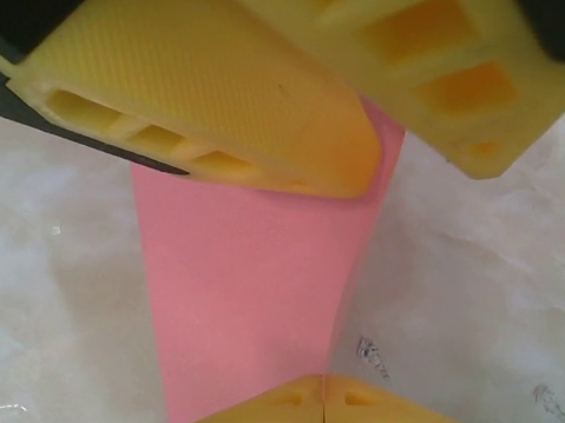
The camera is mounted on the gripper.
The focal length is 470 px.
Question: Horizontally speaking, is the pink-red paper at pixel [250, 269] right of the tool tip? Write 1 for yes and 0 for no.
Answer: 0

